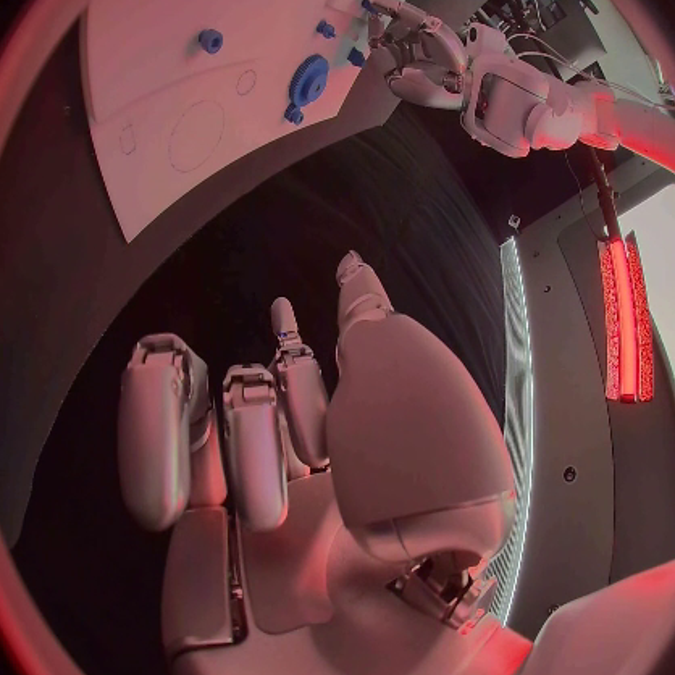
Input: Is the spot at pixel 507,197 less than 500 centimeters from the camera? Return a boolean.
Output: true
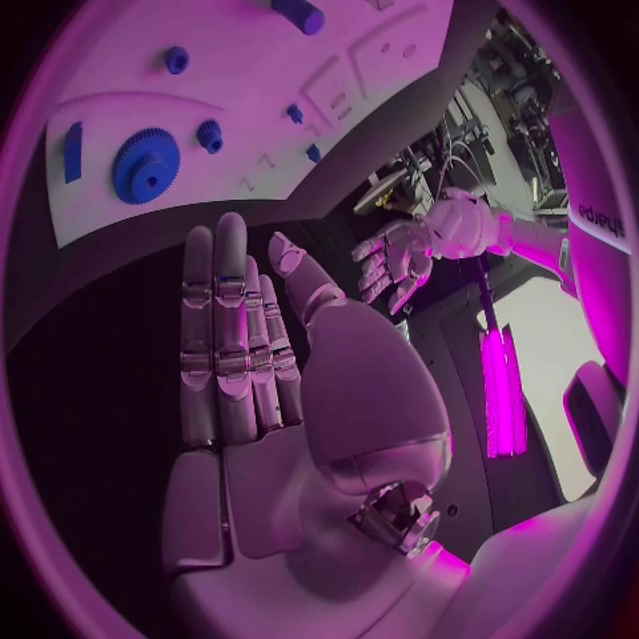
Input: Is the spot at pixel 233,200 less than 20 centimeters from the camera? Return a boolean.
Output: false
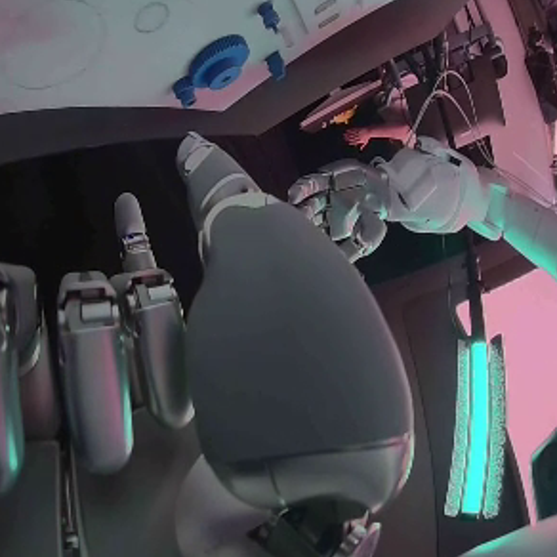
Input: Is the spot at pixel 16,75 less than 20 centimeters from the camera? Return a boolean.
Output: true
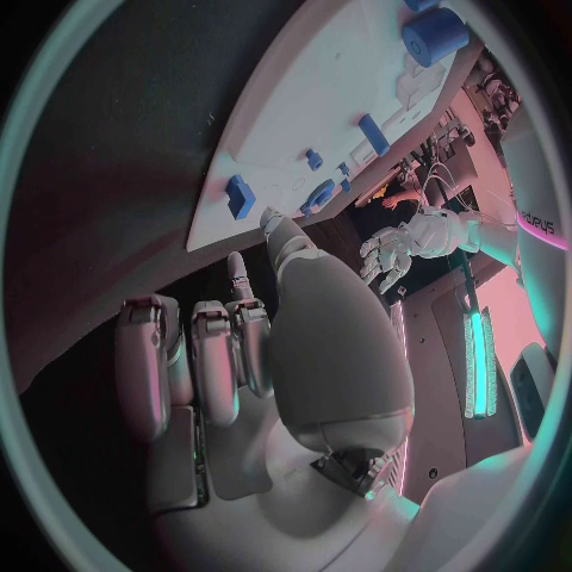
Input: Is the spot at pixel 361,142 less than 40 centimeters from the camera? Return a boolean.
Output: true
